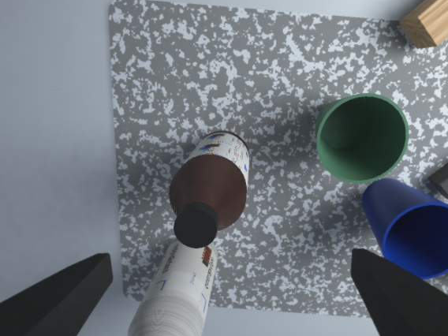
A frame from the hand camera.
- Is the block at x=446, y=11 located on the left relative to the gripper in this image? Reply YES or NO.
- NO
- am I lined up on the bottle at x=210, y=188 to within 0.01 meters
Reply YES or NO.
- NO
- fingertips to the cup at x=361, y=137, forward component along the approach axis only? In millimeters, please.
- approx. 266 millimeters
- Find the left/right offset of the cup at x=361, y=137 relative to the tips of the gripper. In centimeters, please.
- right: 14.1 centimeters
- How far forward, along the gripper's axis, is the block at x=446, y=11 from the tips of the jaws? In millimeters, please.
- approx. 221 millimeters
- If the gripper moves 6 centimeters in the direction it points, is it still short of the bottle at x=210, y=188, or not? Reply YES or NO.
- YES
